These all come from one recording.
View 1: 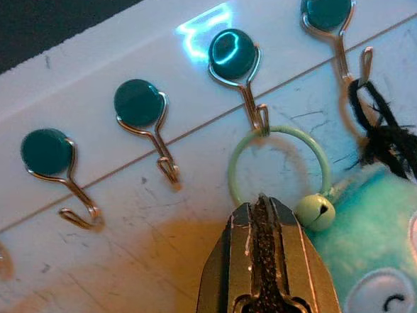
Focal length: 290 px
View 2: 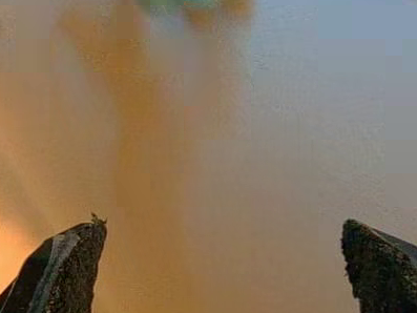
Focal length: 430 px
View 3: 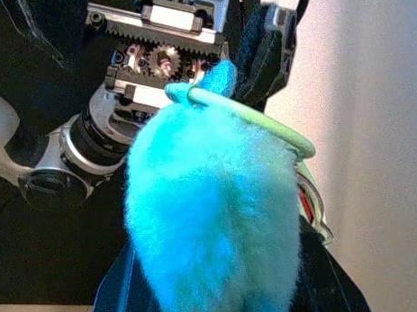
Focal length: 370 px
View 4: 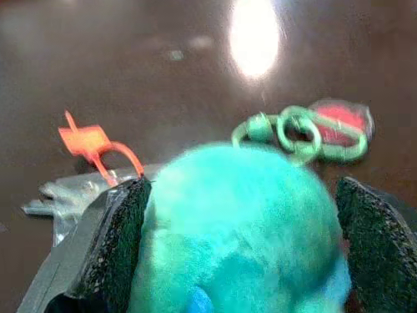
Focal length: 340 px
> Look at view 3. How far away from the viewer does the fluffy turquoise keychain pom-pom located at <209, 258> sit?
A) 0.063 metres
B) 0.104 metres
A
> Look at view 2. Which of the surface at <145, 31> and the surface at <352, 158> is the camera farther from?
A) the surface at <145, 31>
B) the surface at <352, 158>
A
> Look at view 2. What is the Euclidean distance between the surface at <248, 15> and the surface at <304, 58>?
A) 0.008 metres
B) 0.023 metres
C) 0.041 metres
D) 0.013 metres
C
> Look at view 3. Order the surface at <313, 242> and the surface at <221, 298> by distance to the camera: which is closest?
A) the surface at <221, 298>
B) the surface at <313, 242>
A
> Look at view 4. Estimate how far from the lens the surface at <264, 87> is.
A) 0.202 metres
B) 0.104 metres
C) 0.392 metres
A
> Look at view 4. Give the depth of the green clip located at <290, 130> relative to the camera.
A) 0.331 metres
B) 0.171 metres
B
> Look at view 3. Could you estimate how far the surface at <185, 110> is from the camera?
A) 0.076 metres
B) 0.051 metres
A
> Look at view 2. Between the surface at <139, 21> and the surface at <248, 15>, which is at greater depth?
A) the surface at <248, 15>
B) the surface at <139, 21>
B
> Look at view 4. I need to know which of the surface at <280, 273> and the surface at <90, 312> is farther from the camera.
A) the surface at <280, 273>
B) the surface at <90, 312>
A
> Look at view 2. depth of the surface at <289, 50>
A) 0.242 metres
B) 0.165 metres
A
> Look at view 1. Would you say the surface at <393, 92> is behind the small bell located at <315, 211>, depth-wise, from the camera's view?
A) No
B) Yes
B
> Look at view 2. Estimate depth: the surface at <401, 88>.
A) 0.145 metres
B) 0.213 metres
B
